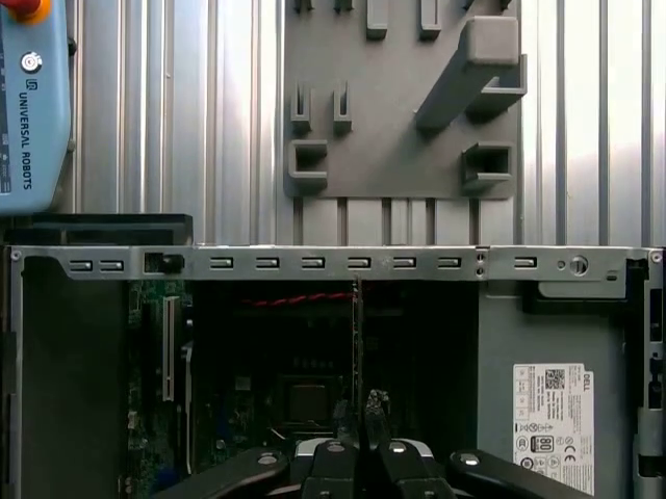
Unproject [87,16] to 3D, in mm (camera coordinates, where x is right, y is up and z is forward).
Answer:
(-219, 215, 367)

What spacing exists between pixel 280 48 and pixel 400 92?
114 millimetres

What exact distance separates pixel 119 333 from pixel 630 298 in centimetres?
36.1

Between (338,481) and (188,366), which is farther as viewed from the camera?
(188,366)

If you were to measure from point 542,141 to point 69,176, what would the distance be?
425mm

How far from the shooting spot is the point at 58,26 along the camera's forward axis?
33.4 centimetres

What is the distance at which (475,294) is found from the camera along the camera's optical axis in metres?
0.221

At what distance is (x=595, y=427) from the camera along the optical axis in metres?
0.214

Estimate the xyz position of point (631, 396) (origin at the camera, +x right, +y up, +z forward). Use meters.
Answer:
(0.155, -0.073, 0.211)

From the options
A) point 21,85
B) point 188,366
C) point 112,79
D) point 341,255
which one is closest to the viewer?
point 341,255

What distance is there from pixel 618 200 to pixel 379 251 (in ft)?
0.966

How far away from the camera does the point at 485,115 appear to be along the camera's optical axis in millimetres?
365

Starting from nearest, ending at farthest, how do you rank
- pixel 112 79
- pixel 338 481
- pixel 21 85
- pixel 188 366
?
pixel 338 481
pixel 188 366
pixel 21 85
pixel 112 79

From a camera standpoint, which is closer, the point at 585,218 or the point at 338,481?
the point at 338,481

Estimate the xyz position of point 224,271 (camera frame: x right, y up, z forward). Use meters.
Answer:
(-0.051, -0.008, 0.198)

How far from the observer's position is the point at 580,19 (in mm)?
371

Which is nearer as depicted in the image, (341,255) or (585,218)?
(341,255)

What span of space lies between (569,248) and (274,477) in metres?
0.176

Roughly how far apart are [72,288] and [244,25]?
0.265 m

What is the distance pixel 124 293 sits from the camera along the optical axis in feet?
1.157

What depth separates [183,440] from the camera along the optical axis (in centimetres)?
28.4

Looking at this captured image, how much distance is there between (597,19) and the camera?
0.371 metres

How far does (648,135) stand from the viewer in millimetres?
369
